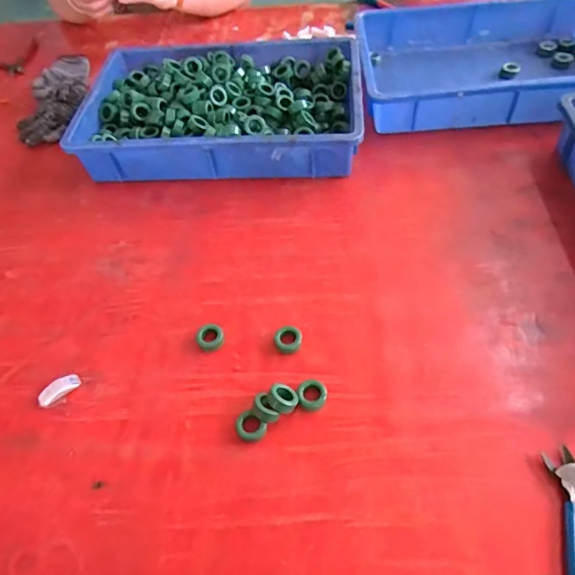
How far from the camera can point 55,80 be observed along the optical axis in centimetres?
90.4

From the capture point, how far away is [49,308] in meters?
0.586

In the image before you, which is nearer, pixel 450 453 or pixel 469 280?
pixel 450 453

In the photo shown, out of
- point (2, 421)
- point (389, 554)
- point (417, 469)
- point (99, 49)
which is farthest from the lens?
point (99, 49)

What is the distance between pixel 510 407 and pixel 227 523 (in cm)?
29.9

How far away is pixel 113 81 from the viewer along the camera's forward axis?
2.688 ft

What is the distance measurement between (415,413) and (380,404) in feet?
0.117

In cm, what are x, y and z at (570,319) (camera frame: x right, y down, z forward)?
(31.6, 3.6, 52.3)

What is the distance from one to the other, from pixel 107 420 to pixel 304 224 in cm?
35.1

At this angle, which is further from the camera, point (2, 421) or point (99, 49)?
point (99, 49)

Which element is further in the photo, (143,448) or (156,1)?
(156,1)

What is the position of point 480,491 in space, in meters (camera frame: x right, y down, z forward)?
(0.176, 0.185, 0.426)

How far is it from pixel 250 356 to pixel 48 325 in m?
0.254

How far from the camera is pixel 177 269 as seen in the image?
615 millimetres

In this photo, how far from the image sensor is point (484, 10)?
84.8cm

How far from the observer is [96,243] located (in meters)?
0.653

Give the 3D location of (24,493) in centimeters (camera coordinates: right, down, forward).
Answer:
(-25.3, 19.9, 45.3)

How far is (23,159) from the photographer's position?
78.7cm

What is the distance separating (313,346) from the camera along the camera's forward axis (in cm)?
53.1

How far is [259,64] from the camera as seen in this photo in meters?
0.801

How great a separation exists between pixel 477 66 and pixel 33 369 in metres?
0.884

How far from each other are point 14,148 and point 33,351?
1.476 feet

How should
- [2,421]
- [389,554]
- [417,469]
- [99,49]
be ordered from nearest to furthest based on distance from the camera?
[389,554]
[417,469]
[2,421]
[99,49]
